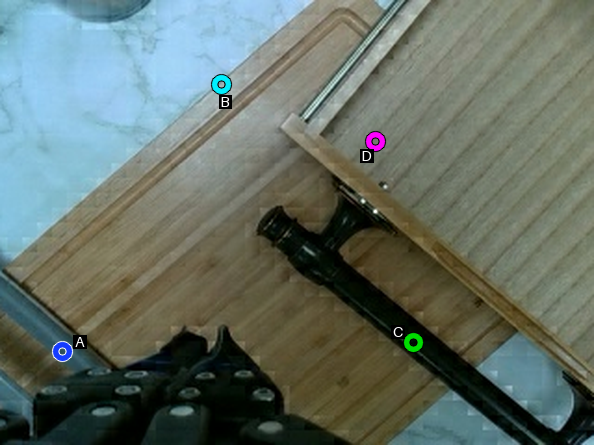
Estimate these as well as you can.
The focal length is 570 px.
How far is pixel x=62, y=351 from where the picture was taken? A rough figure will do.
0.42 m

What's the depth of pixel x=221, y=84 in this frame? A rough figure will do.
0.42 m

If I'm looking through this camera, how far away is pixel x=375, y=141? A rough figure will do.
0.42 m

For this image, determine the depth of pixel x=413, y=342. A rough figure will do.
0.38 m

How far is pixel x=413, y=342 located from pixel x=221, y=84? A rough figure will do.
0.23 m

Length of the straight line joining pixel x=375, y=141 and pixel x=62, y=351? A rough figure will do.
0.27 m

